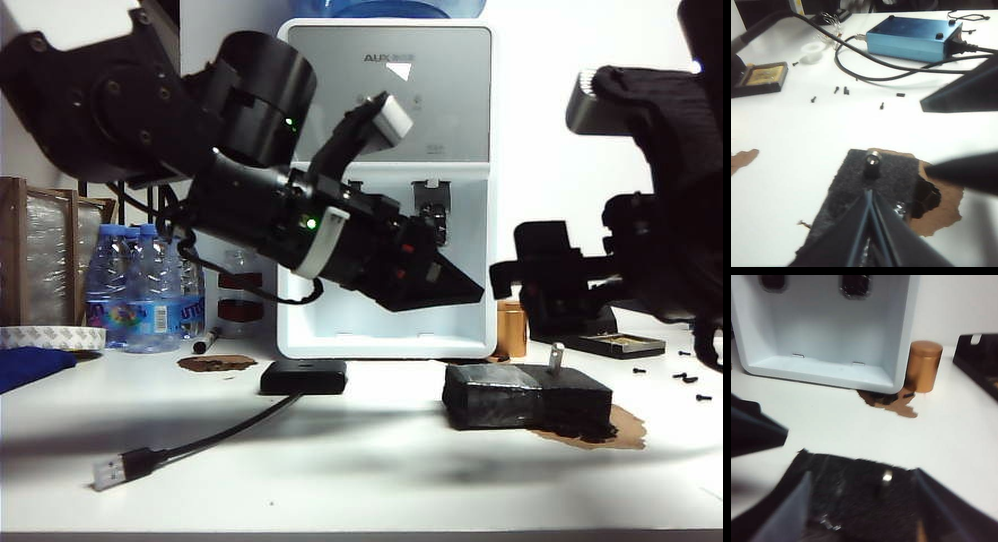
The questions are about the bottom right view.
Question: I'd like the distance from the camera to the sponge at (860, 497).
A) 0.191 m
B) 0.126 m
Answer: A)

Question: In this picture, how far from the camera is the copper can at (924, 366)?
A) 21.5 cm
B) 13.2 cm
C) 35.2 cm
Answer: C)

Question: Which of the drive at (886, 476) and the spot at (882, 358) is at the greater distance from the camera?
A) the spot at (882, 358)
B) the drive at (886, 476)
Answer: A)

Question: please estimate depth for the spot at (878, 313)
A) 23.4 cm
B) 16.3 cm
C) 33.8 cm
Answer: C)

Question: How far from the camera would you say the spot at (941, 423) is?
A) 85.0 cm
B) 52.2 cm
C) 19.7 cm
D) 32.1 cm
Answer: D)

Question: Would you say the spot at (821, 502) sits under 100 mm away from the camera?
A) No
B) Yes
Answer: A)

